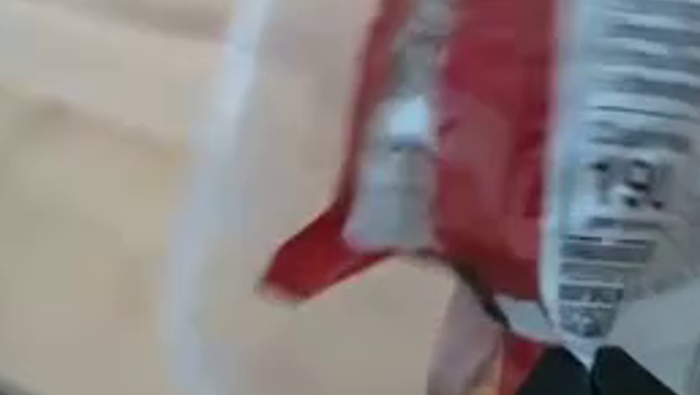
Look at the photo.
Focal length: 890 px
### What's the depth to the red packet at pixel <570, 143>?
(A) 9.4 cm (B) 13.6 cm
A

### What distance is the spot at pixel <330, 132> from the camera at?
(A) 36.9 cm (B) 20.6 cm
A

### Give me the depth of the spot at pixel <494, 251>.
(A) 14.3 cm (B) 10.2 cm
B

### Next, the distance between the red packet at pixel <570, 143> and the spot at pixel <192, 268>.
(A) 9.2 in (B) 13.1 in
B

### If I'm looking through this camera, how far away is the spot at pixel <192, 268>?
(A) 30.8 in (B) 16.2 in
B

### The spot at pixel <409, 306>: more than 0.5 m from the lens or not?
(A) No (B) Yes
A

